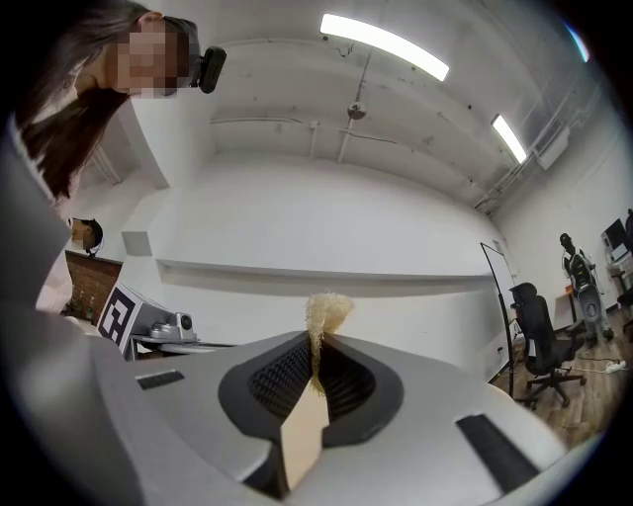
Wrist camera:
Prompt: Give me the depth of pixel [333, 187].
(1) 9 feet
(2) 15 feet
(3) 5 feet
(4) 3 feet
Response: 3

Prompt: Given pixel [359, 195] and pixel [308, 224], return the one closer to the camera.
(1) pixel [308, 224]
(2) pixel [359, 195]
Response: 1

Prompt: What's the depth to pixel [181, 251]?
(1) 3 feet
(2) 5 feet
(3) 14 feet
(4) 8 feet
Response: 1

